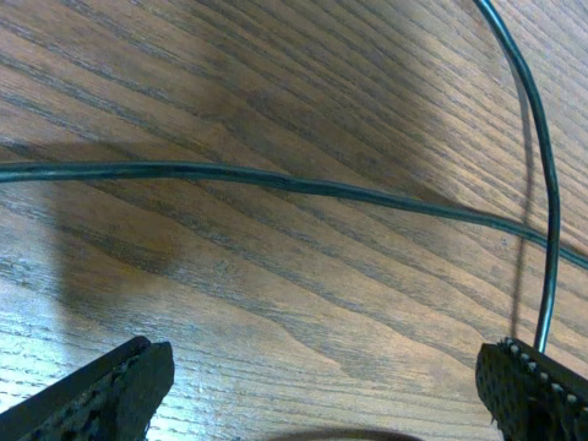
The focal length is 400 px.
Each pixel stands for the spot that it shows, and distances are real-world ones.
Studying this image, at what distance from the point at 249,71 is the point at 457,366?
146 mm

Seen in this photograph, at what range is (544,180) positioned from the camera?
0.586 feet

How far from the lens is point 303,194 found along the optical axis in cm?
13.8

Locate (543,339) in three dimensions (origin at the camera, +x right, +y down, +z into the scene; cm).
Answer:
(11.9, 5.7, 17.9)

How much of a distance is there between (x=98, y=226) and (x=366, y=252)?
0.293 feet

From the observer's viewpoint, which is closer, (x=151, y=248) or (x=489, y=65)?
(x=151, y=248)

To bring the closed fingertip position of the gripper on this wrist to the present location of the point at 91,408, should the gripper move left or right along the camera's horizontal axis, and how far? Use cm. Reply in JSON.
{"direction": "left", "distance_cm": 4.4}

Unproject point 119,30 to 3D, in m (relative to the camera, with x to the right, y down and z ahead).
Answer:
(-0.049, -0.054, 0.117)

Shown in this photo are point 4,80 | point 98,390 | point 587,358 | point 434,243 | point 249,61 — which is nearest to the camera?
point 98,390

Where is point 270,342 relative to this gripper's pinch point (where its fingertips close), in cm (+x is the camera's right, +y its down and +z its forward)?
(-1.5, 0.8, 4.3)

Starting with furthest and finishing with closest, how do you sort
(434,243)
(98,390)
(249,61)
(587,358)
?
(587,358) > (434,243) > (249,61) > (98,390)

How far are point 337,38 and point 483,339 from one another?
0.462 feet

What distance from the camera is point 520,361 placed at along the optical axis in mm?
82

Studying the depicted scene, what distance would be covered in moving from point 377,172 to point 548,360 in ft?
0.289

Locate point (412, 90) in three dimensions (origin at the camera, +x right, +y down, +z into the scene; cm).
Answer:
(4.6, -5.1, 15.1)

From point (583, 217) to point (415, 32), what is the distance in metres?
0.130

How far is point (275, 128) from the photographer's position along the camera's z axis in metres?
0.134

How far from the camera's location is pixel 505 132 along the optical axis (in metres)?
0.168

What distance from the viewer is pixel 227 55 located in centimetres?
12.7

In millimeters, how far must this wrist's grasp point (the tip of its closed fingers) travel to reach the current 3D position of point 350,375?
62

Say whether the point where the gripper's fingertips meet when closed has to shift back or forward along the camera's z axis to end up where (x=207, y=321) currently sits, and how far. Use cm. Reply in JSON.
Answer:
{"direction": "forward", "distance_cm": 3.6}

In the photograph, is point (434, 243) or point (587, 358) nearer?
point (434, 243)

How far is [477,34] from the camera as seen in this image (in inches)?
6.29

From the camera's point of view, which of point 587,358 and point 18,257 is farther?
point 587,358

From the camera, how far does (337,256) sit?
0.144 metres

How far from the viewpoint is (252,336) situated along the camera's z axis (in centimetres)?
13.6

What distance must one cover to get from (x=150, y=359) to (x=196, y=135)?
0.217ft
